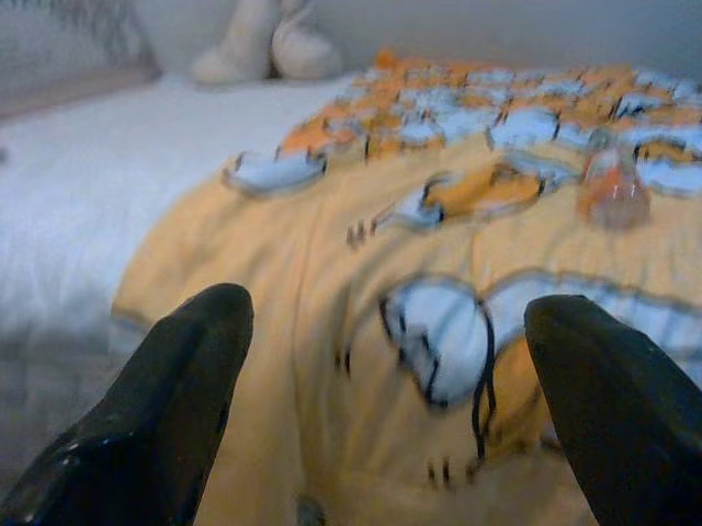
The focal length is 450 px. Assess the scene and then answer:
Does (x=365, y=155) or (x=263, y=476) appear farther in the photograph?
(x=365, y=155)

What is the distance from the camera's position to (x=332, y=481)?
0.42 metres

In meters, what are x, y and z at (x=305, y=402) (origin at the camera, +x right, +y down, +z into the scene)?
(-0.041, 0.119, 0.378)

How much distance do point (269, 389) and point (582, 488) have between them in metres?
0.31

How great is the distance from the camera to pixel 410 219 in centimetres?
43.9

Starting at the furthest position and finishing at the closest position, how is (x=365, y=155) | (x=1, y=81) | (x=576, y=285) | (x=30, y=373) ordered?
(x=1, y=81), (x=365, y=155), (x=30, y=373), (x=576, y=285)

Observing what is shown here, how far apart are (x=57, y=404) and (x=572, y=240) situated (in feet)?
1.79

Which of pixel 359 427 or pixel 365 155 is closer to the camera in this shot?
pixel 359 427

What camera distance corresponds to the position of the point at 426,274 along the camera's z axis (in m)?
0.39

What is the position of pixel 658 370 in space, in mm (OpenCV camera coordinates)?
(46, 16, 67)

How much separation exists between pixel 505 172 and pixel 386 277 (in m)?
0.24

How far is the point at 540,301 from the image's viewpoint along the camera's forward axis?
3.99 inches

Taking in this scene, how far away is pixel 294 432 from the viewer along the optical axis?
1.245 feet

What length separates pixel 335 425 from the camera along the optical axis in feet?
1.29

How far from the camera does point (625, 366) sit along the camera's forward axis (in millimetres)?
69

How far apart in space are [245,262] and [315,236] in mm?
70

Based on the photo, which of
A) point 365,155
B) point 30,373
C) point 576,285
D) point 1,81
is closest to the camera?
point 576,285

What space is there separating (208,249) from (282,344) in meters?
0.13

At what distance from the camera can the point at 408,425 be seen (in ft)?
1.23

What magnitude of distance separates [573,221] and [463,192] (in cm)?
11.4

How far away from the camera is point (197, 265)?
1.402 feet

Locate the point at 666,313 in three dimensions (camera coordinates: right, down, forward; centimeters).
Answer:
(24.5, 4.0, 34.6)
